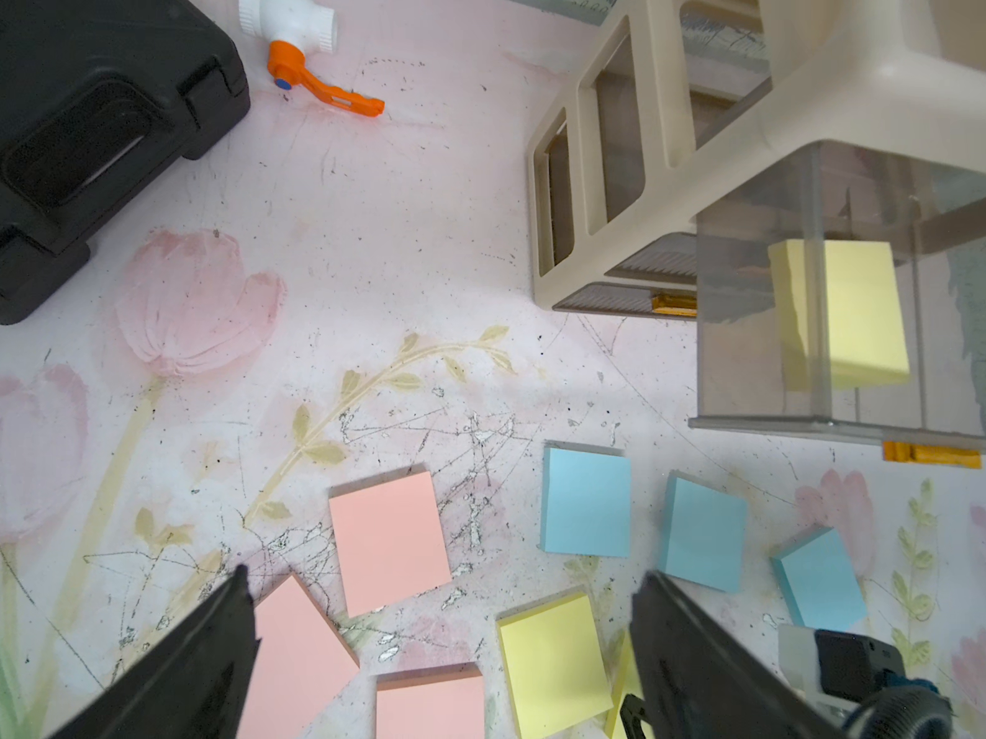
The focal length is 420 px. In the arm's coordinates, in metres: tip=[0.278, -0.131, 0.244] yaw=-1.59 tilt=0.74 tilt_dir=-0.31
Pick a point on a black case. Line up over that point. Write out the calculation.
Black case: pixel (19, 143)
Where the gripper would land: (368, 510)
Gap right in the image: about -0.214 m
Gap up in the image: about 0.203 m
Image right, in the arm's axes = (cos(yaw), sin(yaw)) = (cos(-1.59), sin(-1.59)) = (-0.019, -1.000)
Image up, in the arm's axes = (-sin(yaw), cos(yaw)) = (1.000, -0.019)
Move = gap right * image right + gap up * image up = -0.214 * (-0.019, -1.000) + 0.203 * (1.000, -0.019) = (0.207, 0.210) m
Target = tip + move = (0.278, -0.131) + (0.207, 0.210) = (0.485, 0.079) m
Length of the move = sqrt(0.207^2 + 0.210^2) = 0.295 m
Lined up to begin with (within 0.02 m)? 0.295 >= 0.02, so no
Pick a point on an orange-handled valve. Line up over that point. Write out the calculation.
Orange-handled valve: pixel (286, 60)
Where the gripper would land: (368, 510)
Gap right in the image: about -0.077 m
Gap up in the image: about 0.323 m
Image right, in the arm's axes = (cos(yaw), sin(yaw)) = (cos(-1.59), sin(-1.59)) = (-0.019, -1.000)
Image up, in the arm's axes = (-sin(yaw), cos(yaw)) = (1.000, -0.019)
Move = gap right * image right + gap up * image up = -0.077 * (-0.019, -1.000) + 0.323 * (1.000, -0.019) = (0.324, 0.071) m
Target = tip + move = (0.278, -0.131) + (0.324, 0.071) = (0.602, -0.060) m
Length of the move = sqrt(0.324^2 + 0.071^2) = 0.332 m
Lined up to begin with (within 0.02 m)? 0.332 >= 0.02, so no
